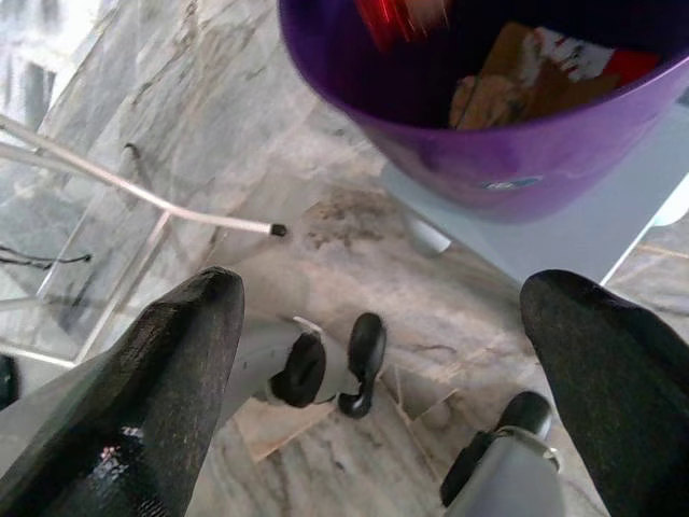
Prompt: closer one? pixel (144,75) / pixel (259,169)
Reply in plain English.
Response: Of pixel (144,75) and pixel (259,169), the shallower in depth is pixel (259,169).

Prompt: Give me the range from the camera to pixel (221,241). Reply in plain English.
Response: The camera sees pixel (221,241) at a depth of 101.8 centimetres.

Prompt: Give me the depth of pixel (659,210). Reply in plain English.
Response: The distance between the lens and pixel (659,210) is 46.0 centimetres.

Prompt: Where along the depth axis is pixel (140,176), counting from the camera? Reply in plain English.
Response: Pixel (140,176) sits 116.9 centimetres from the camera.

